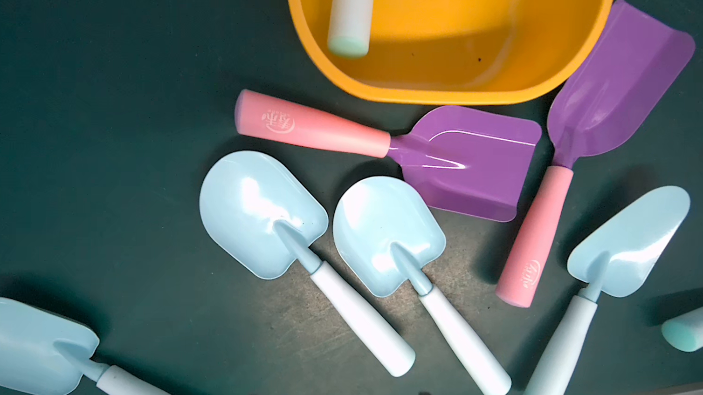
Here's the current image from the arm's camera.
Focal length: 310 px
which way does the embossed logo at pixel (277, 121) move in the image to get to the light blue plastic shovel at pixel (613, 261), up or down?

Down

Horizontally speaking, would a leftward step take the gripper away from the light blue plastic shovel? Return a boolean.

True

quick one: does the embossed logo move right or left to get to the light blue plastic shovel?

Right

